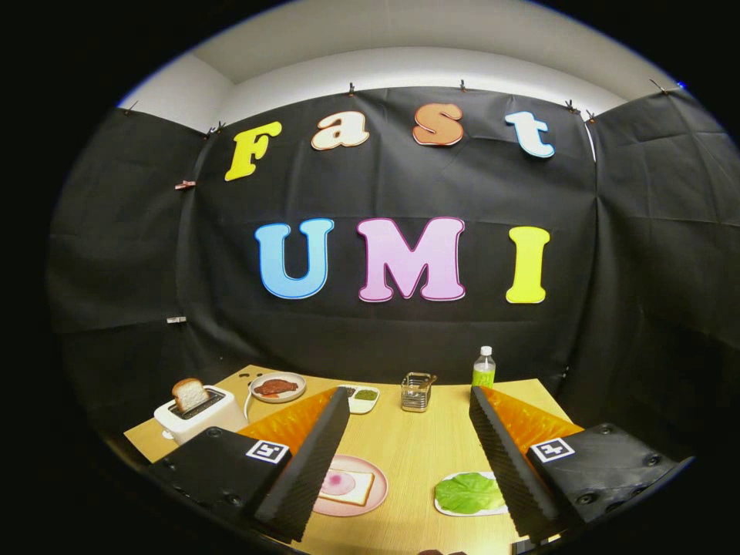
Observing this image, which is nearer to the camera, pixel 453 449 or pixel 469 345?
pixel 453 449

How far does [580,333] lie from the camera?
744 mm

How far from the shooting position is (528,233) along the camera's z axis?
2.481 ft

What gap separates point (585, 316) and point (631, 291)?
0.801ft

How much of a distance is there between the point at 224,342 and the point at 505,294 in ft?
4.104

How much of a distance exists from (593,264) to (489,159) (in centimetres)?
63.3

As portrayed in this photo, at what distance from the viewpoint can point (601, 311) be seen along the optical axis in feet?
2.156

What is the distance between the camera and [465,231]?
0.800m

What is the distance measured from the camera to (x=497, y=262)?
30.84 inches

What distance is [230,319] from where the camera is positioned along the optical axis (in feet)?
3.365

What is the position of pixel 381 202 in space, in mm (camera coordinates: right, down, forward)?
(34, -301, 850)

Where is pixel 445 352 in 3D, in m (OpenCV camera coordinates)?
(0.262, 0.307, 0.829)

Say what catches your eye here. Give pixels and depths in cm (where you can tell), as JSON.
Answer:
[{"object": "pink plate", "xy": [370, 468], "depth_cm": 36.5}, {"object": "wood table", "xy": [415, 447], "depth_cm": 45.0}, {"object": "slice", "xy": [188, 394]}]

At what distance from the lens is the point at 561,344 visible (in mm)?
748

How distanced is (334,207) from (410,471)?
3.048 ft

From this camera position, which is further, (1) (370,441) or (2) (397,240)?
(2) (397,240)

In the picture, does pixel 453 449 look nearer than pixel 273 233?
Yes

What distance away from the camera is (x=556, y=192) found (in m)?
0.723
